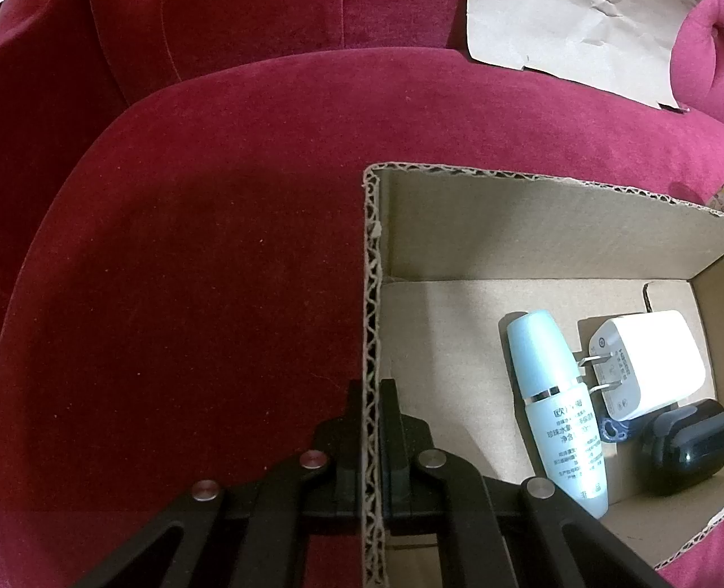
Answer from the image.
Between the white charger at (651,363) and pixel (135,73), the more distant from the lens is pixel (135,73).
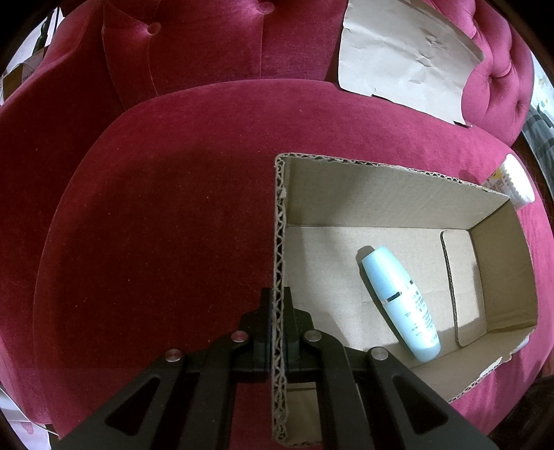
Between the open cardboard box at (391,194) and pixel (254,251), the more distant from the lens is pixel (254,251).
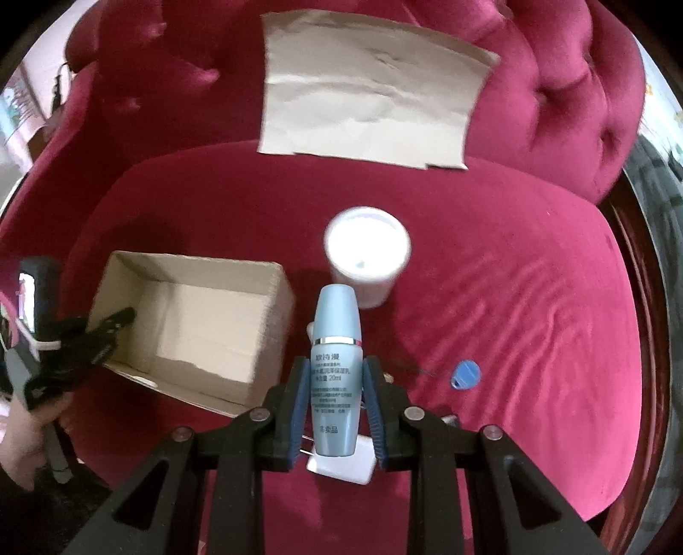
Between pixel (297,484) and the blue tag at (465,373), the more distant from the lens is the blue tag at (465,373).
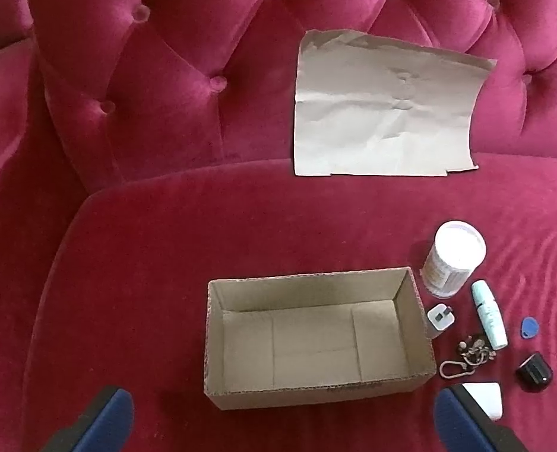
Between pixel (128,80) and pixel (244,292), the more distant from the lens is pixel (128,80).
